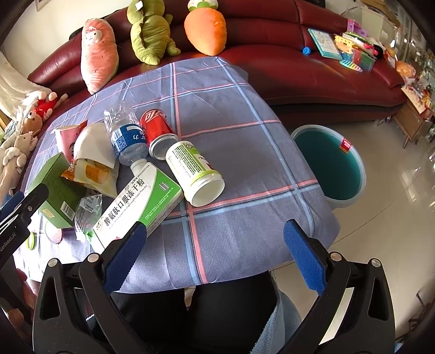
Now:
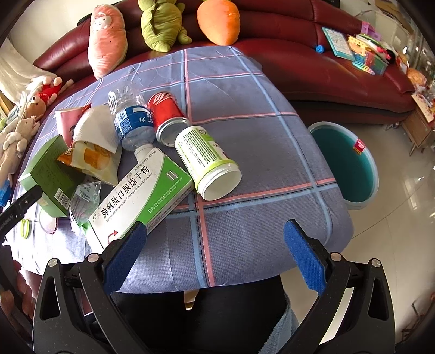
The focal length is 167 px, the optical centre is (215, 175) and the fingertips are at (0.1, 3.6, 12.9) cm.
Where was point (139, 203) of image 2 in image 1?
[137, 212]
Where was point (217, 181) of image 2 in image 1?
[203, 190]
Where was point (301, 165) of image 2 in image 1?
[282, 169]
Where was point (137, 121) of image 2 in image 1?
[131, 139]
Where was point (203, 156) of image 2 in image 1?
[190, 168]
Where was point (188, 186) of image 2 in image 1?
[178, 195]
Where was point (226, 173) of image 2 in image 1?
[209, 182]
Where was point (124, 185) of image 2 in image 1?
[123, 196]
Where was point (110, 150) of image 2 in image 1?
[109, 166]
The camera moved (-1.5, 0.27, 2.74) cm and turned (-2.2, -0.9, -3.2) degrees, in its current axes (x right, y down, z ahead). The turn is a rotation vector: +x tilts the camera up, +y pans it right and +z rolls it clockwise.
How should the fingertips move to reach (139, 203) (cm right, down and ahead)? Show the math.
In image 1: (137, 212)
Lens distortion: small
Corrected for the turn = (137, 212) rotated by (2.2, 0.9, 3.2) degrees = (139, 201)
Disparity in y = 201 - 203 = -2 px, too small to triangulate
Depth by eye ~ 17.9 cm
Right of the camera ~ -8.8 cm
Down from the camera ~ 3.3 cm
Offset = (right, down, depth) - fingertips = (-8.8, 3.3, 17.9) - (0.1, 3.6, 12.9) = (-8.9, -0.3, 5.0) cm
Is that point where the fingertips would close? no
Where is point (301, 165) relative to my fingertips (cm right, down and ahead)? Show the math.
In image 1: (282, 169)
Lens distortion: too large to triangulate
Depth by eye ~ 22.7 cm
Right of the camera ~ 12.9 cm
Down from the camera ~ -1.5 cm
Offset = (right, down, depth) - fingertips = (12.9, -1.5, 22.7) - (0.1, 3.6, 12.9) = (12.8, -5.1, 9.8) cm
Is that point where the fingertips would close? no
